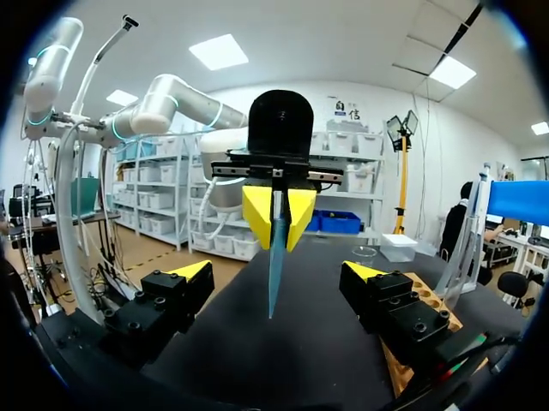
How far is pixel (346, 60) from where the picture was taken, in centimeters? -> 164.7 cm
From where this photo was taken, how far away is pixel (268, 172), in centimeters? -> 16.1 cm
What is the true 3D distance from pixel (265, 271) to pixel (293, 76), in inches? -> 106.5 in
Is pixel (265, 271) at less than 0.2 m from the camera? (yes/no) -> no
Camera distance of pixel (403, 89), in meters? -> 1.889 m
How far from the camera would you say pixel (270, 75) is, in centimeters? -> 223.5 cm
